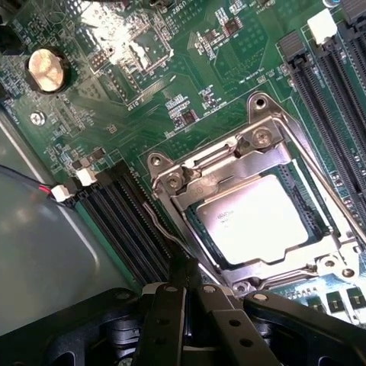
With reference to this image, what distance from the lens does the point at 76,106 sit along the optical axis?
153 millimetres

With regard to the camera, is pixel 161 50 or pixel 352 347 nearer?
pixel 352 347

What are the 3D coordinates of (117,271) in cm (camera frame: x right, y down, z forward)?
(-4.2, 5.7, 19.0)

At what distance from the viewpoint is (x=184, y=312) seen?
3.69 inches

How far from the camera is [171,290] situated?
0.358 feet

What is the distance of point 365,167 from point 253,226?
0.05m

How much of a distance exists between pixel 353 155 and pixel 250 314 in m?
0.08

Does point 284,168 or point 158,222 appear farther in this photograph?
point 158,222

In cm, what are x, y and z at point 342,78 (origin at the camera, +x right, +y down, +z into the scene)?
(6.0, -3.9, 11.8)

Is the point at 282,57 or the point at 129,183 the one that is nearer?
the point at 282,57

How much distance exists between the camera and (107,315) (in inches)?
3.69

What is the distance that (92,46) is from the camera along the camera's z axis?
13.9 centimetres

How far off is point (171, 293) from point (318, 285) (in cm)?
9.3

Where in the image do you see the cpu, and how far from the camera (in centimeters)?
[253,217], 14.6 centimeters

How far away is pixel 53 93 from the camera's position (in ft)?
0.48

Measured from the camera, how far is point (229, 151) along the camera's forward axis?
137 millimetres

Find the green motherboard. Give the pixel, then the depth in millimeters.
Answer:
[146, 114], 146 millimeters

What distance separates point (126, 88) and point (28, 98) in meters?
0.06

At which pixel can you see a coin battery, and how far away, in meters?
(49, 69), 0.143 meters

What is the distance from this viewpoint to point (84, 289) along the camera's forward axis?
16.3cm
